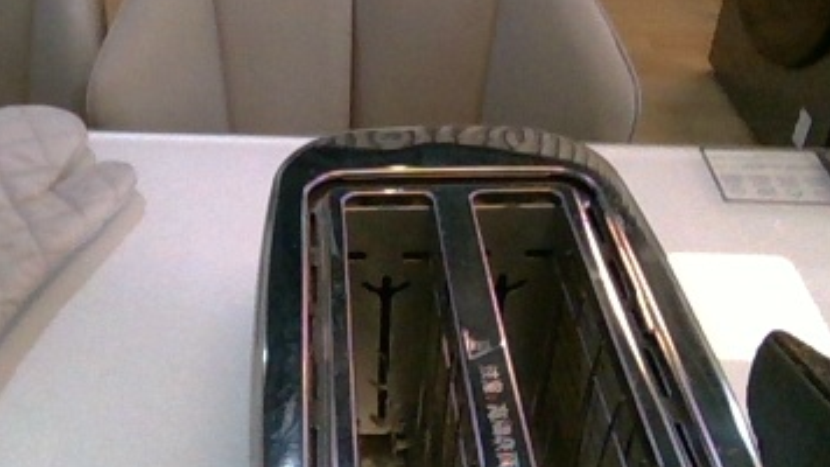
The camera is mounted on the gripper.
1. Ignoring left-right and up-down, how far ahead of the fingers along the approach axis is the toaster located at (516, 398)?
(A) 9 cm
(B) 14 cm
(B) 14 cm
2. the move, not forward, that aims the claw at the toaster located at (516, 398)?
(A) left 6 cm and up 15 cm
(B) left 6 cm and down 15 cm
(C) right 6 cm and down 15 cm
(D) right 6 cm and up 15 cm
(C) right 6 cm and down 15 cm
